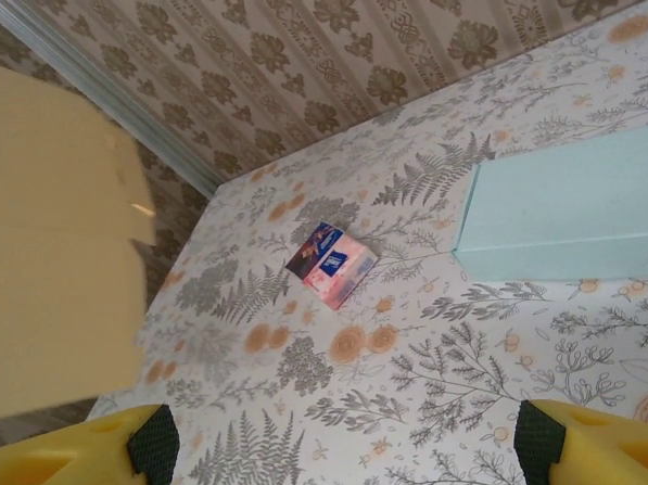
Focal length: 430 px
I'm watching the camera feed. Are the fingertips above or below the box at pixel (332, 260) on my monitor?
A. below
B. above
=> A
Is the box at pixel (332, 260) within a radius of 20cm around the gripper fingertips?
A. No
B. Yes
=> A
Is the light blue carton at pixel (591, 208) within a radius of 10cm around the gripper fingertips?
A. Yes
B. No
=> B
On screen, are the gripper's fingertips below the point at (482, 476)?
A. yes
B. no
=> B
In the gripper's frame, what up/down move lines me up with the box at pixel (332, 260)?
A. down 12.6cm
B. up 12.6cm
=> A
